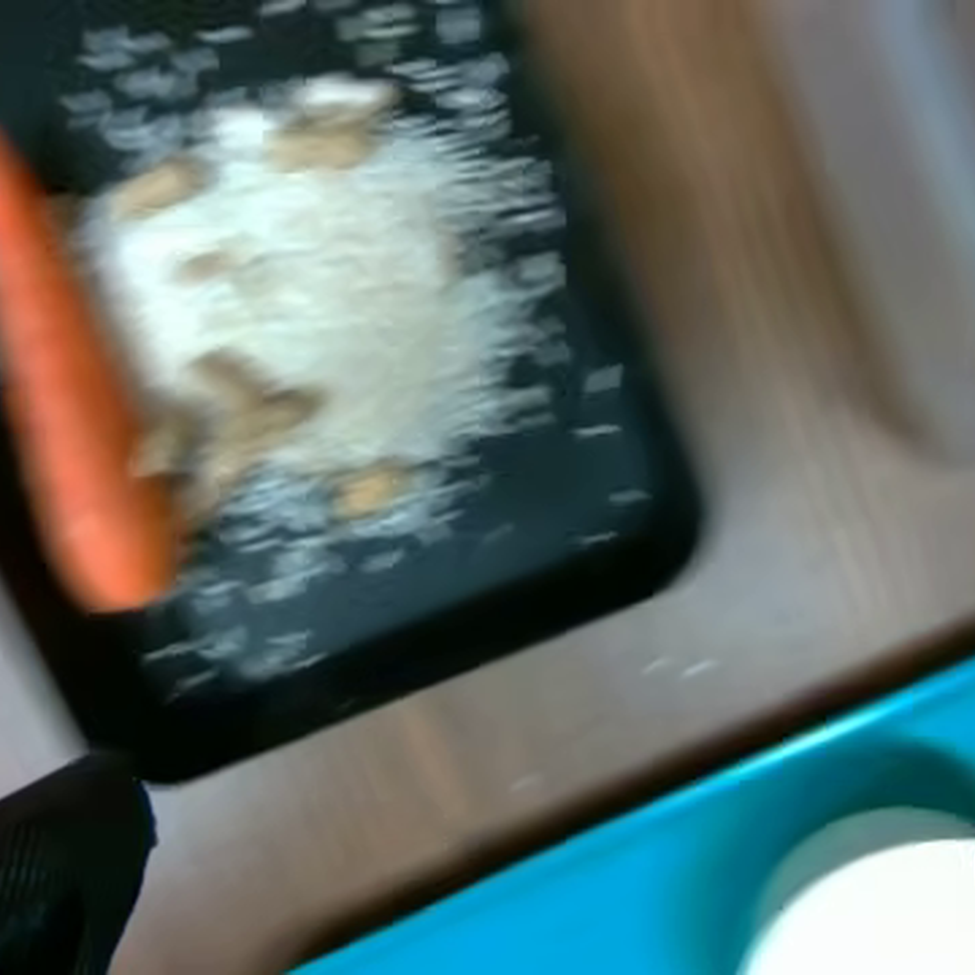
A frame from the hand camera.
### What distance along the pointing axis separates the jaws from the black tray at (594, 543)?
165 millimetres forward.

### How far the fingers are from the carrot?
204 millimetres from the fingertips.

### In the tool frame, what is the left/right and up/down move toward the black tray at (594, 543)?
Go 8 millimetres right and 61 millimetres down.

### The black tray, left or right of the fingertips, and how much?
Around 8 millimetres right.

